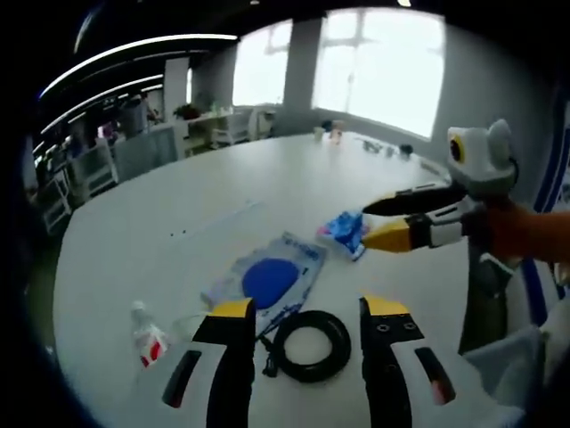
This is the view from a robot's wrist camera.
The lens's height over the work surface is 275 mm.
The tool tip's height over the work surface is 161 mm.
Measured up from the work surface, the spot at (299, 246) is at 19 mm.
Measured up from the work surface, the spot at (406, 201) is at 185 mm.
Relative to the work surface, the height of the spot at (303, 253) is 16 mm.
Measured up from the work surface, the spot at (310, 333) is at 0 mm.
